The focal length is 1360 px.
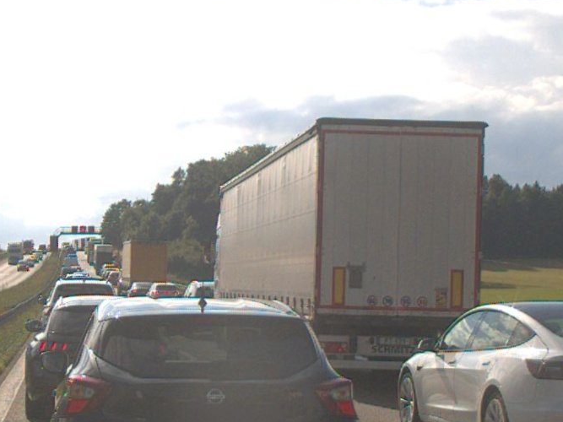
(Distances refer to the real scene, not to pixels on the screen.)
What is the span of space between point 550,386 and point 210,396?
560cm

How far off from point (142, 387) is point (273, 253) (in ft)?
61.9

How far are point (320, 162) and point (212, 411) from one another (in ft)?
45.8

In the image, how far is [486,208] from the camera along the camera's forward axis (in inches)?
846

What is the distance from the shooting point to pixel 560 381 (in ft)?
38.9

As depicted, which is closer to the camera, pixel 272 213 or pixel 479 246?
pixel 479 246

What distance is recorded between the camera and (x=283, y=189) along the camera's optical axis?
24935 millimetres

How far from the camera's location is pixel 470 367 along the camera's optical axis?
13412mm

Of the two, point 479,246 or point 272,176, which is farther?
point 272,176

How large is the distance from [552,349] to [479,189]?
952cm

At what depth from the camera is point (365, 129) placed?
21273 mm

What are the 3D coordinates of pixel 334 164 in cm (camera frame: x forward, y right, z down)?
(2154, 81, -69)

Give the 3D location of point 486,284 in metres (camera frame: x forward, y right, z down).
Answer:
(21.57, 3.12, 1.09)

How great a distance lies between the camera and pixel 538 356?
12078 mm

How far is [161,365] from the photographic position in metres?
7.05

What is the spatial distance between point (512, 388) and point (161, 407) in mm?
5839

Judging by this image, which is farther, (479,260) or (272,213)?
(272,213)

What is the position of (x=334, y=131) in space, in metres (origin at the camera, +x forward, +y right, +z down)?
(21.24, 0.79, -1.16)

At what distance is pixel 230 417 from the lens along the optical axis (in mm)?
7004

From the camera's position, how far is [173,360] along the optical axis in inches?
281

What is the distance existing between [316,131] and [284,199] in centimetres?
118
